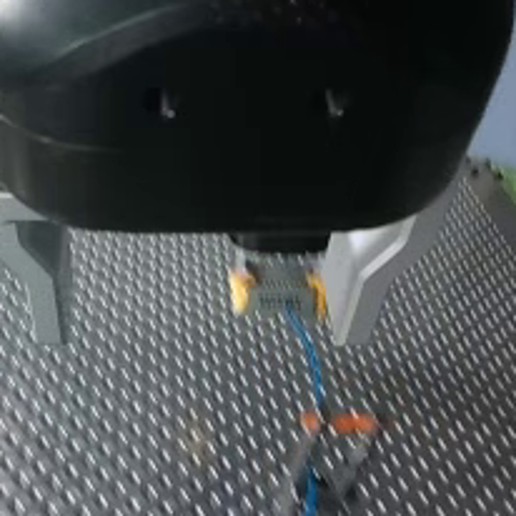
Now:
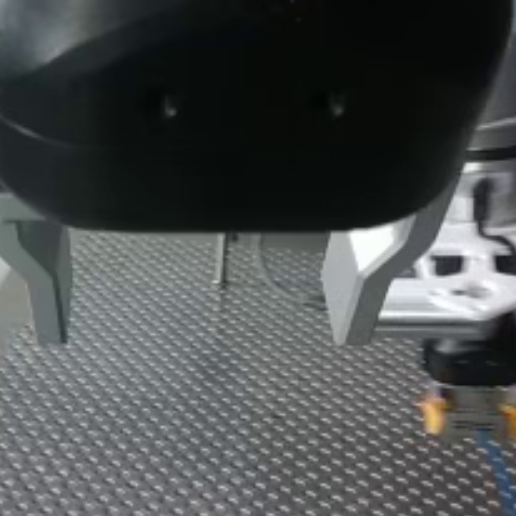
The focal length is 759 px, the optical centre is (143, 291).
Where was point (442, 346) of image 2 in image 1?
hidden
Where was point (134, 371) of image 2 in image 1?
out of view
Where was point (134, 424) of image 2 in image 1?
out of view
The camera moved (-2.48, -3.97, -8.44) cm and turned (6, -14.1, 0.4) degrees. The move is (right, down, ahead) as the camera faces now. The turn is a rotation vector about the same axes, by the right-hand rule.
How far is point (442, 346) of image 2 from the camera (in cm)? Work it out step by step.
Match in image 1: hidden, so can't triangulate
Depth ≈ 53.3 cm
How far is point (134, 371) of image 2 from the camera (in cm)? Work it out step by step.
Match in image 1: out of view, so can't triangulate
Depth ≈ 74.3 cm
